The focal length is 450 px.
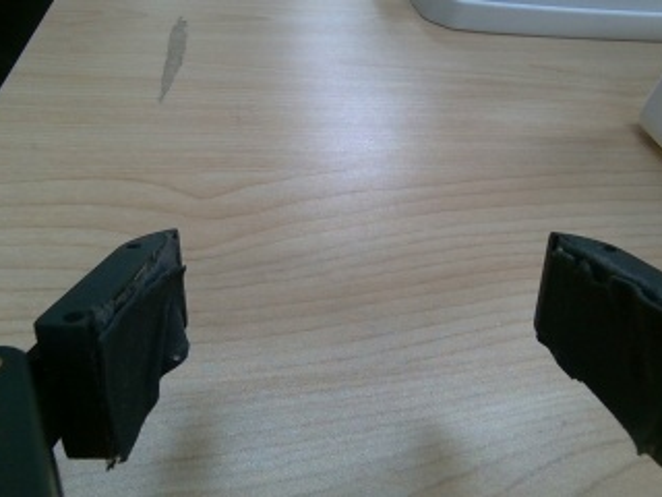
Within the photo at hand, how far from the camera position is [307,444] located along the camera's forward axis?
0.126 m

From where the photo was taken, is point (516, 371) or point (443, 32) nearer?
point (516, 371)

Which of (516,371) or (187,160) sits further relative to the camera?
(187,160)

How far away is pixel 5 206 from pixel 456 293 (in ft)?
0.570

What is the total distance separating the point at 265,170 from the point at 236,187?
17 millimetres

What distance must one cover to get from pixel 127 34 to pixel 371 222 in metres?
0.198

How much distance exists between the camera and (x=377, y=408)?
0.135 metres

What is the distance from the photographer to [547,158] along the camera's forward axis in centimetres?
23.7

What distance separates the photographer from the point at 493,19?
0.328 metres

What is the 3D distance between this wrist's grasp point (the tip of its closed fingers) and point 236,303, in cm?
5.6

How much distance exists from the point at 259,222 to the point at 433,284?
72mm

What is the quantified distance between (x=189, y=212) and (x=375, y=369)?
9.5 cm

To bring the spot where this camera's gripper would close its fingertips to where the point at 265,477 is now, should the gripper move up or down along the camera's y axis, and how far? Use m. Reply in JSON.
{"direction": "down", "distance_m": 0.053}

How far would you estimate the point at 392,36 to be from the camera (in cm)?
31.0

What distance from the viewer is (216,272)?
16.0 cm

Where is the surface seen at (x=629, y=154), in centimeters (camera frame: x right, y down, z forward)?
(16.5, -5.2, 25.2)

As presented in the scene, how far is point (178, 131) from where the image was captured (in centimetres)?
21.0

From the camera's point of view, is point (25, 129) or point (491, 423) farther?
point (25, 129)

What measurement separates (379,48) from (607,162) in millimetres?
152

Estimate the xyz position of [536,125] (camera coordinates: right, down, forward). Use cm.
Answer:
(11.6, -7.0, 25.8)

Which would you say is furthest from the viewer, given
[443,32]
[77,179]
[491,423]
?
[443,32]

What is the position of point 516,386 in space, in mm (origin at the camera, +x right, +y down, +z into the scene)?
(60, 45, 147)

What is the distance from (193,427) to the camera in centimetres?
12.4

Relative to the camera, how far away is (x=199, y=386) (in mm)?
132

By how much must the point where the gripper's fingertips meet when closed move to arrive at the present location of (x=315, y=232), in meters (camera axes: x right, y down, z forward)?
(-0.012, -0.014, 0.066)

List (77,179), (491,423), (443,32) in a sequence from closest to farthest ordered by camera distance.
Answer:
(491,423) < (77,179) < (443,32)

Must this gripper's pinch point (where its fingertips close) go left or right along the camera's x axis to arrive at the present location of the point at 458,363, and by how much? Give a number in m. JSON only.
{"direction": "right", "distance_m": 0.036}
